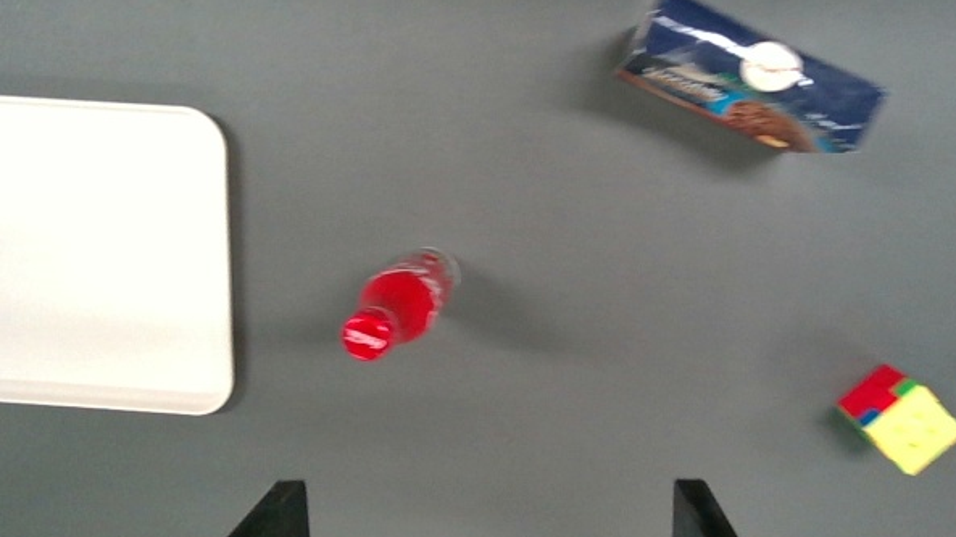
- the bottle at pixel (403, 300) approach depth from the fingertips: 25cm
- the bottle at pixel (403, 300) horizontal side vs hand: Left
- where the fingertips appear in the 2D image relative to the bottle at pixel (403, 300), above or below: Below
